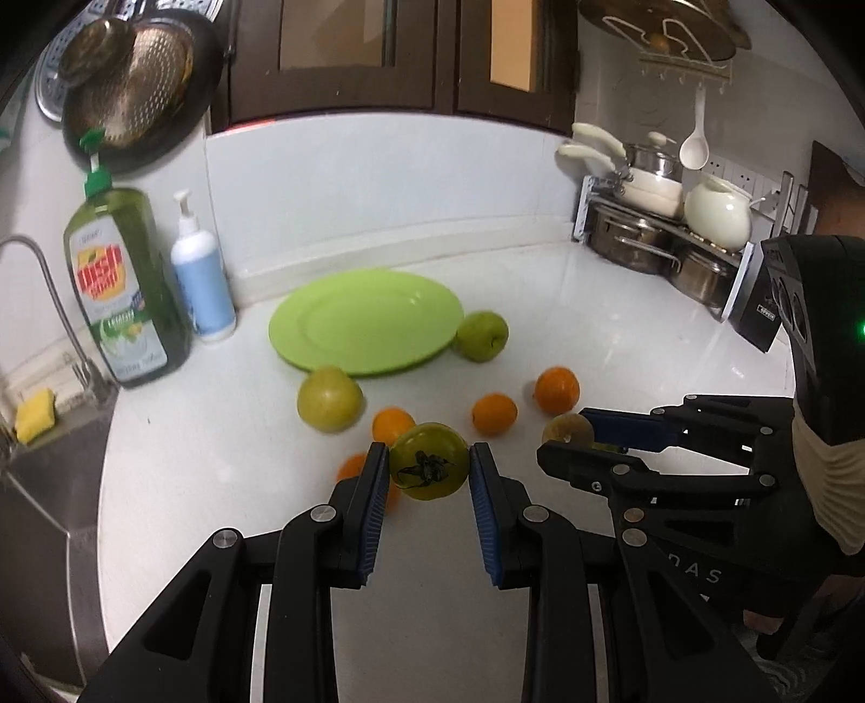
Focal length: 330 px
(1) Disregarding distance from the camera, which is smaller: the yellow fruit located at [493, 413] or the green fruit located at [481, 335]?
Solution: the yellow fruit
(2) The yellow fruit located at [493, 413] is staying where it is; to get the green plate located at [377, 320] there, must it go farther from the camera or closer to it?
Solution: closer
